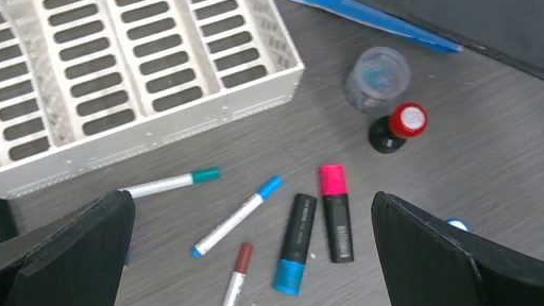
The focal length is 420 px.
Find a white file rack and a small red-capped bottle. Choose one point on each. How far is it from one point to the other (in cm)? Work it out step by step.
White file rack: at (101, 27), depth ≈ 49.0 cm
Small red-capped bottle: at (389, 133), depth ≈ 45.6 cm
Offset in the image plane ≈ 35.3 cm
Depth offset = 49.0 − 45.6 = 3.4 cm
Distance = √(offset in the image plane² + depth offset²) = √(35.3² + 3.4²) = 35.5 cm
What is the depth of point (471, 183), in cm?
48.6
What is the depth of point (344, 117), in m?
0.49
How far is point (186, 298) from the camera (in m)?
0.43
